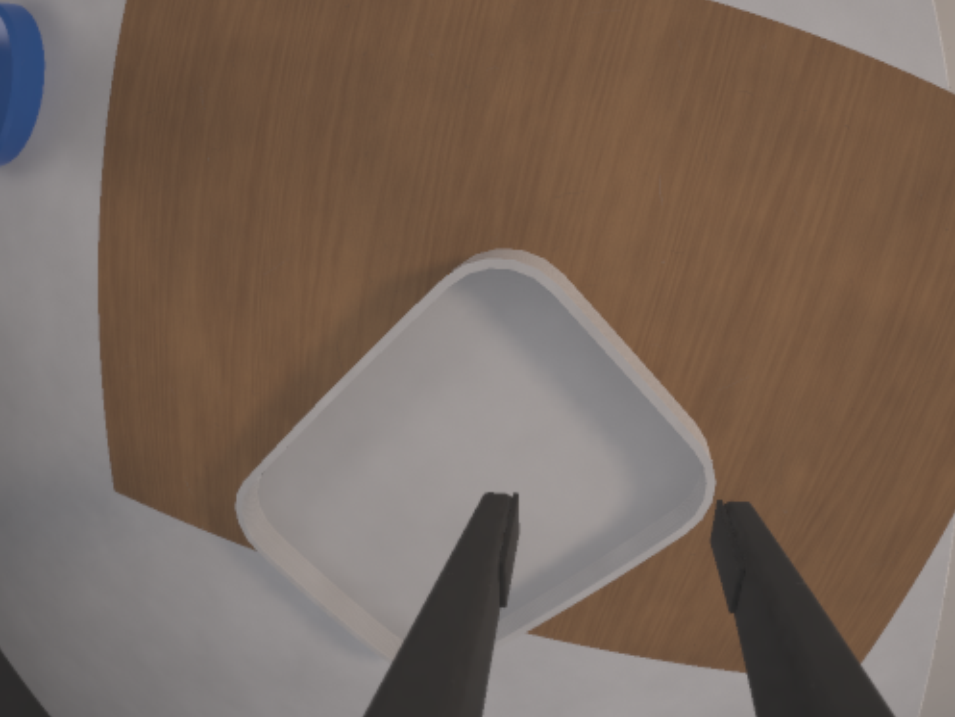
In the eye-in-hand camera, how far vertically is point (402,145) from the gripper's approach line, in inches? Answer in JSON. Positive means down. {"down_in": -3.3}
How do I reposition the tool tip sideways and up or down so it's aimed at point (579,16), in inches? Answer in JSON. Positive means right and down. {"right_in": -0.4, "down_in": -5.1}
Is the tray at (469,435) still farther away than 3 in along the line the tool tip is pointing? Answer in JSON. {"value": true}
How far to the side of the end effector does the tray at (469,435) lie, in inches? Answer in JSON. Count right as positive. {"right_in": -2.2}
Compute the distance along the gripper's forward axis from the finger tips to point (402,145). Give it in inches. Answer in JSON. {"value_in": 4.4}
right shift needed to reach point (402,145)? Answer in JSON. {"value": false}
